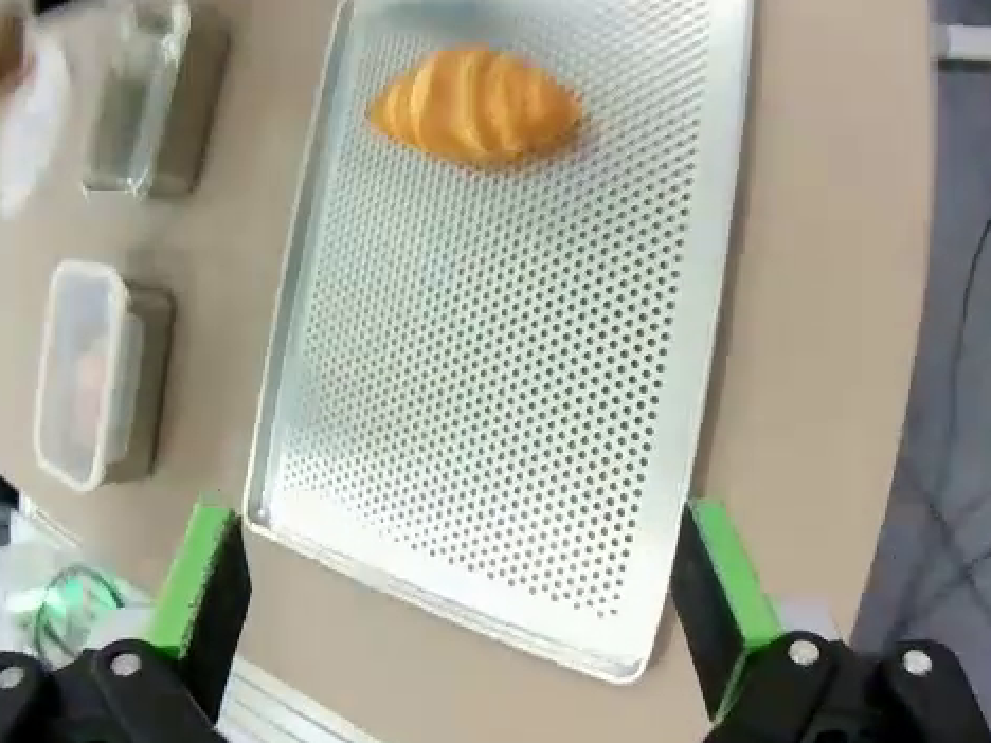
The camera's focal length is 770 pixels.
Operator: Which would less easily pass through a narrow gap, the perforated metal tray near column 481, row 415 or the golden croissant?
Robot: the perforated metal tray
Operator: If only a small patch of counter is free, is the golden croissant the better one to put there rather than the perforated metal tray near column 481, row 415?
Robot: yes
